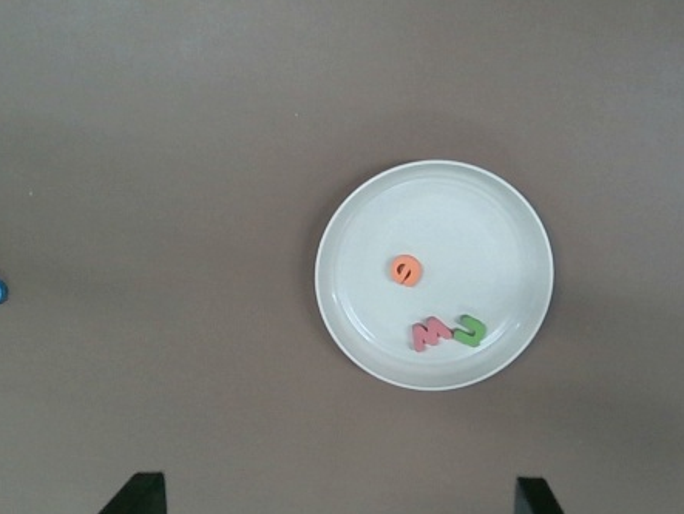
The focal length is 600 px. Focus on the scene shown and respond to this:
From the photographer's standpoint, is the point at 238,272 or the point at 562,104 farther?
the point at 238,272

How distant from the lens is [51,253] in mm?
546

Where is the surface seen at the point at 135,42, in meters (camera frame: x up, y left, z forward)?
(0.174, 0.167, 0.501)

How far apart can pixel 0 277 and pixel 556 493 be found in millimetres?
551

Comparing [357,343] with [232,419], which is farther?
[232,419]

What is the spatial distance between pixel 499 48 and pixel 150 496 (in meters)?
0.437

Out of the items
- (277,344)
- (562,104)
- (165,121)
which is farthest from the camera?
(277,344)

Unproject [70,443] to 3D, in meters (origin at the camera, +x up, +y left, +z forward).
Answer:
(-0.180, 0.260, 0.585)

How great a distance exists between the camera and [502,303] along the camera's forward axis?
0.509m

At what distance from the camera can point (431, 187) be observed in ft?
1.613

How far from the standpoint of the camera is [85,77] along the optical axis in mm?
511

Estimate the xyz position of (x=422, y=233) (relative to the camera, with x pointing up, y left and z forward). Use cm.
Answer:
(1.9, -6.8, 50.4)

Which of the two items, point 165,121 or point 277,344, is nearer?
point 165,121

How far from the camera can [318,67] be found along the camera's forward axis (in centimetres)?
49.2

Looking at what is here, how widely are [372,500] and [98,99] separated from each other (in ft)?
1.435

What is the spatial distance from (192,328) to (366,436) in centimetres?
18.9

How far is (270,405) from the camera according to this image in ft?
1.829

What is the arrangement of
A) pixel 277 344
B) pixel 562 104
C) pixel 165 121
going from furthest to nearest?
pixel 277 344, pixel 165 121, pixel 562 104

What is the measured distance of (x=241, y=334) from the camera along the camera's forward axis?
1.791ft

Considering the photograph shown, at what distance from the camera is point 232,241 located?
529mm

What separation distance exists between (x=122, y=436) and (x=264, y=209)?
262 millimetres

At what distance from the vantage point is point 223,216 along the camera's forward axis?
1.721ft

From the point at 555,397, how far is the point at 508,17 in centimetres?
33.1
